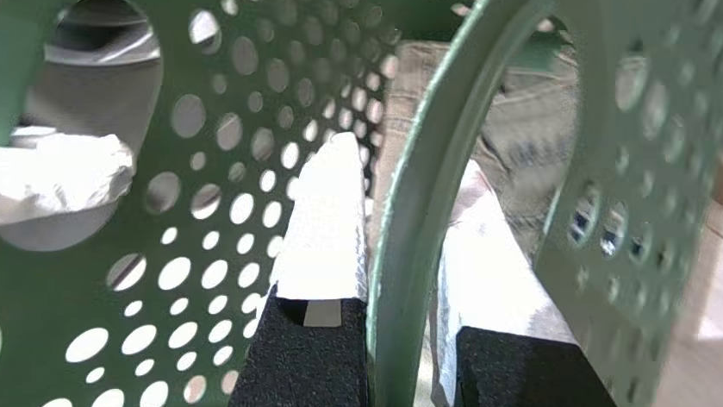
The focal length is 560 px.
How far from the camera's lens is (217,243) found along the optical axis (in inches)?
9.73

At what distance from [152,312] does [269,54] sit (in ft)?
0.402

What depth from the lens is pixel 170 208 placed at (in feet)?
0.746

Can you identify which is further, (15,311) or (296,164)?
(296,164)

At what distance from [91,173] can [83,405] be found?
0.328ft

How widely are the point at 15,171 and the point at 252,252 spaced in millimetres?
111

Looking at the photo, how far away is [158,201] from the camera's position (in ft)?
0.731

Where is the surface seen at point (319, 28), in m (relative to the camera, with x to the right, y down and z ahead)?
(-0.021, -0.085, 0.266)

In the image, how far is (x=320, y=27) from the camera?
0.266 m

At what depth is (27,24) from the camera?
0.559 ft

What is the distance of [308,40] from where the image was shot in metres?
0.262

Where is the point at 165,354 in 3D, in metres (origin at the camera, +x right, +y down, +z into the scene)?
(-0.085, 0.065, 0.241)

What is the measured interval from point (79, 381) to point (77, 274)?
0.046m

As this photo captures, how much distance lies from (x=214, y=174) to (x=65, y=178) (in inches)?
2.64

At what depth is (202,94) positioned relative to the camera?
22.6cm

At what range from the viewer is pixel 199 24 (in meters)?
0.215

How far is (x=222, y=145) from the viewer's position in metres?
0.240

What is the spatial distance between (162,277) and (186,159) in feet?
0.166

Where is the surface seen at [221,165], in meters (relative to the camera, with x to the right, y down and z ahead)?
(-0.061, -0.017, 0.242)
